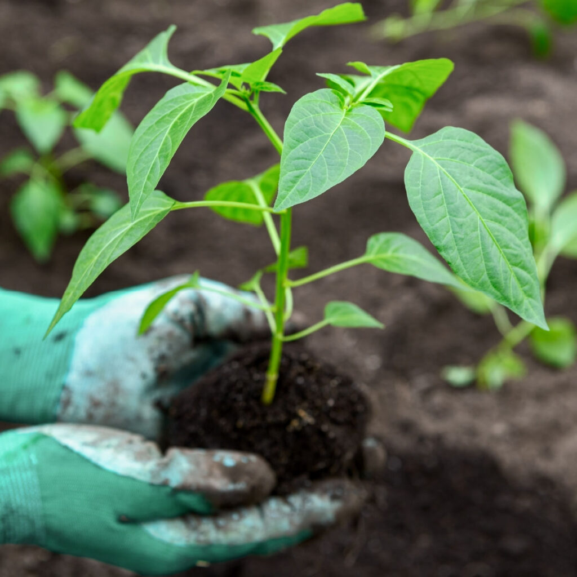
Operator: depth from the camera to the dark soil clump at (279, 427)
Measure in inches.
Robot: 18
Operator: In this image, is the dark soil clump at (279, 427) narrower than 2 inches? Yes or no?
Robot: no
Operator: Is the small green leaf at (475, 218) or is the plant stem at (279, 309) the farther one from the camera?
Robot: plant stem
